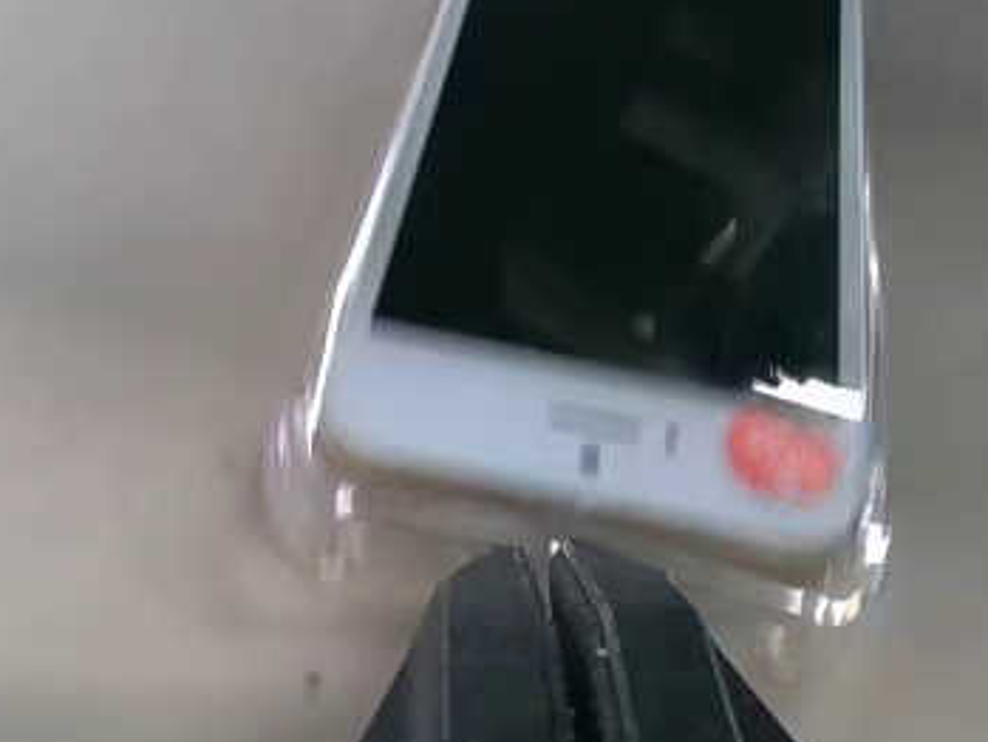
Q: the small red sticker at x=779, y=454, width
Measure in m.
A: 0.011
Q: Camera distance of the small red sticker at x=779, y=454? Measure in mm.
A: 108
